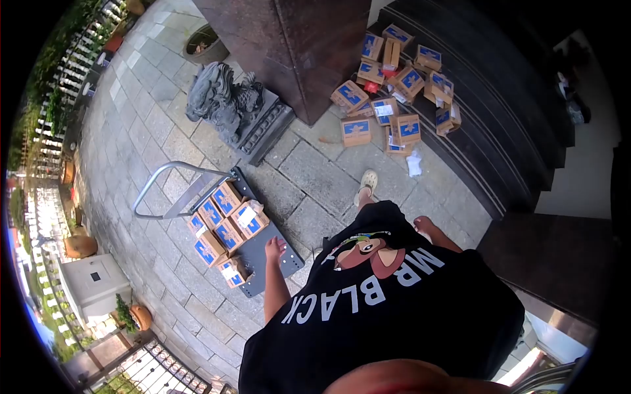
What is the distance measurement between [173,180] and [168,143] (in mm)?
426

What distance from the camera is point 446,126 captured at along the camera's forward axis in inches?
46.61

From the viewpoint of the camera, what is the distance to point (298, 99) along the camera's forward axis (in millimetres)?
1081

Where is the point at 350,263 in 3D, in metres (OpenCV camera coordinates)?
(0.058, 0.123, 0.338)

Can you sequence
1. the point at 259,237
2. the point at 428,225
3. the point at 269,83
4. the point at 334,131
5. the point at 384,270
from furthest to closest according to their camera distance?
the point at 334,131 > the point at 259,237 > the point at 269,83 > the point at 428,225 > the point at 384,270

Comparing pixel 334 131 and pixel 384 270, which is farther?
pixel 334 131

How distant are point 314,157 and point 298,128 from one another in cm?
27.5

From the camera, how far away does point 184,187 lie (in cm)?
166.0

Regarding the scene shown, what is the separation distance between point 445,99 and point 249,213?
1.55 m

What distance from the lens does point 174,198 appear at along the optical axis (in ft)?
5.49

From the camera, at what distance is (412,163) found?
1.41 m

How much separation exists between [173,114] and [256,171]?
1.27 metres

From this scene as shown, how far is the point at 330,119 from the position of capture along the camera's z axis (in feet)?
5.03

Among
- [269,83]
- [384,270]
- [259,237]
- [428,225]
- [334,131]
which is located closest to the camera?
[384,270]

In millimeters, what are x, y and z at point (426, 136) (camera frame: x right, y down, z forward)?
(863, -448, 1399)

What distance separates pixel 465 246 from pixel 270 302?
1.73 metres

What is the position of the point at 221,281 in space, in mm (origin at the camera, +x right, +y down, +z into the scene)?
(-883, 808, 1594)

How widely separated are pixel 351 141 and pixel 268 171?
67.0 cm

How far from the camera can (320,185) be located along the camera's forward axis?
1528 mm

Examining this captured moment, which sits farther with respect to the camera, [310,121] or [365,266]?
[310,121]

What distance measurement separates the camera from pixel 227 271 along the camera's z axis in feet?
4.19

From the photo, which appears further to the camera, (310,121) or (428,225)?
(310,121)

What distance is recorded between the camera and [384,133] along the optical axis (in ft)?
4.70
